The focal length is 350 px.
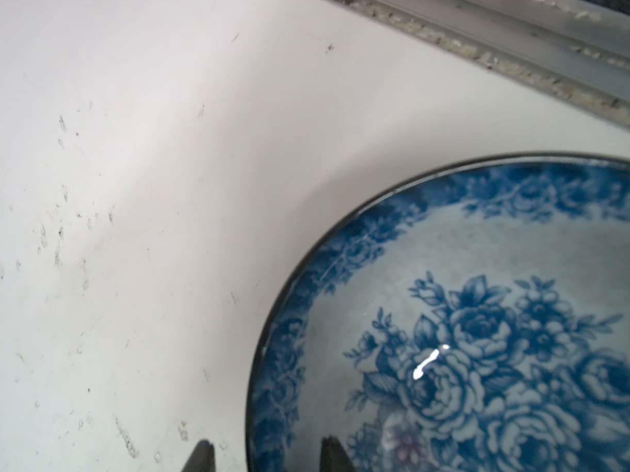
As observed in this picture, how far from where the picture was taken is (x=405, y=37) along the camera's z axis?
16.6 centimetres

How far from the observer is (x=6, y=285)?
0.652 feet

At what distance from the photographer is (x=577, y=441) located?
0.105 meters

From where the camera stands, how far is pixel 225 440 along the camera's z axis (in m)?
0.142

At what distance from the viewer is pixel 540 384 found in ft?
0.358

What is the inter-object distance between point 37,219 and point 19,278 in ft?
0.123

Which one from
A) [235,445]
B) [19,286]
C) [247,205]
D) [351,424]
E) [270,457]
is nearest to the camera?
[270,457]

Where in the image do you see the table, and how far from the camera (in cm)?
(94,194), 19.6 cm

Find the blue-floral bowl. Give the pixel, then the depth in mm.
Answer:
(524,382), 110 mm

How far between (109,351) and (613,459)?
19.9cm

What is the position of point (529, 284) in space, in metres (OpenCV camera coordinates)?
(0.060, 0.013, 0.108)

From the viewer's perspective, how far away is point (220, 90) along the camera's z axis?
18.8cm

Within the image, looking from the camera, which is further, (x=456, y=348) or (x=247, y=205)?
(x=247, y=205)

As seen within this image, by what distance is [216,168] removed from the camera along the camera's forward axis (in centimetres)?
17.7

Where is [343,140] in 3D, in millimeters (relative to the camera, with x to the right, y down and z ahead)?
(11, -40, 162)

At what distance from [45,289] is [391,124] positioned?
0.692 feet

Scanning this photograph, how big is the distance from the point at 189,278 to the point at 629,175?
0.155 meters

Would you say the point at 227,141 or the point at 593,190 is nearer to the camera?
the point at 593,190

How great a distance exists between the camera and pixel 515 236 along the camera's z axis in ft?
0.335
